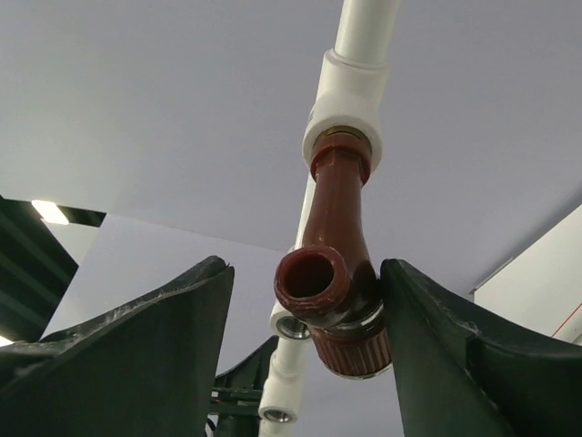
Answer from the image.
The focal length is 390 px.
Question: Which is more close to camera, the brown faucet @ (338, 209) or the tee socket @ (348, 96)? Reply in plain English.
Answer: In the comparison between the brown faucet @ (338, 209) and the tee socket @ (348, 96), the closer to the camera is the brown faucet.

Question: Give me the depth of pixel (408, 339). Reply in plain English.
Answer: The depth of pixel (408, 339) is 10.9 cm.

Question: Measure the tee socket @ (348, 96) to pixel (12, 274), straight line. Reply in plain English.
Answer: Measured point to point, the tee socket @ (348, 96) and pixel (12, 274) are 244.1 cm apart.

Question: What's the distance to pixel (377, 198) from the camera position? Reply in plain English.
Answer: As far as I can tell, pixel (377, 198) is 73.4 cm from the camera.

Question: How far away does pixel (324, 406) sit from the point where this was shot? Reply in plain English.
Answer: Looking through the camera, pixel (324, 406) is about 82.5 cm away.

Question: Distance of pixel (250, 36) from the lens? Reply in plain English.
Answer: Pixel (250, 36) appears at a camera distance of 49.9 cm.

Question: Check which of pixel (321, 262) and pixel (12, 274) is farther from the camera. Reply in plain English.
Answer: Of pixel (321, 262) and pixel (12, 274), the camera is farther from pixel (12, 274).

